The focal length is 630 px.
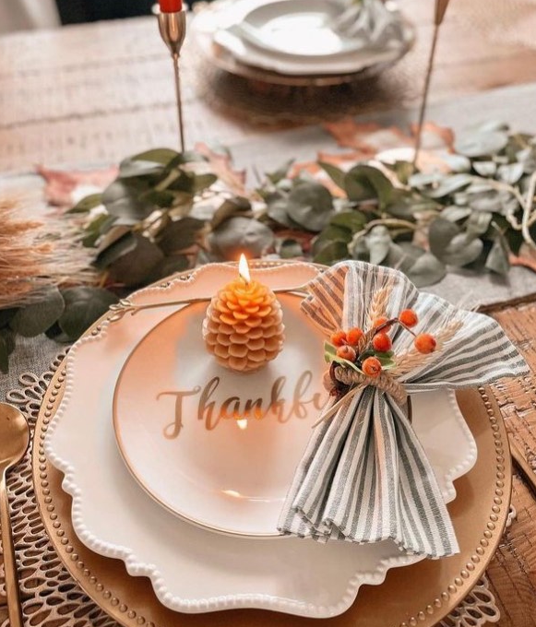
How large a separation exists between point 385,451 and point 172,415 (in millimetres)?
158

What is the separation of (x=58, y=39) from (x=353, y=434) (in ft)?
3.13

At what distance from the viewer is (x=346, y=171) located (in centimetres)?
75

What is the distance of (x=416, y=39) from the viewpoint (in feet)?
3.30

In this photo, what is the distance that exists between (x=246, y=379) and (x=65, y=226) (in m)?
0.28

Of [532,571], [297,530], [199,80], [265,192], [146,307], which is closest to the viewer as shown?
[297,530]

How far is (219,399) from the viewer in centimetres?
48

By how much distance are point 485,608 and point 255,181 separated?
547 millimetres

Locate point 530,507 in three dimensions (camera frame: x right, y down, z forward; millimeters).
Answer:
(191, 141, 459)

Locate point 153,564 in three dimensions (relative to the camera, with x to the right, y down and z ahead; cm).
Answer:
(-7, 15, 37)

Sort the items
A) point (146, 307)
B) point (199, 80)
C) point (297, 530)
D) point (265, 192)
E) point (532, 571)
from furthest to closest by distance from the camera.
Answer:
1. point (199, 80)
2. point (265, 192)
3. point (146, 307)
4. point (532, 571)
5. point (297, 530)

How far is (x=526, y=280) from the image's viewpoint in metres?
0.64

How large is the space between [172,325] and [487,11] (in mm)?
959

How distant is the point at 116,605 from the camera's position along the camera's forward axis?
1.21 feet

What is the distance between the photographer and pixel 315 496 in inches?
14.6

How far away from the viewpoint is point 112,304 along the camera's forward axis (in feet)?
1.91

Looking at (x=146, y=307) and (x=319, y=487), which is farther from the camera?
(x=146, y=307)

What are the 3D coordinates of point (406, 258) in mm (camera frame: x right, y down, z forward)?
(139, -55, 637)

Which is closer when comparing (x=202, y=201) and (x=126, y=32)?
(x=202, y=201)

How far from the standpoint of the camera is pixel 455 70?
101 centimetres

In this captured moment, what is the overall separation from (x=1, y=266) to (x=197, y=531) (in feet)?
0.97

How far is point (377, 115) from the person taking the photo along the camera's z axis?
0.91 metres

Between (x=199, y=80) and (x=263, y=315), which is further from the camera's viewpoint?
(x=199, y=80)
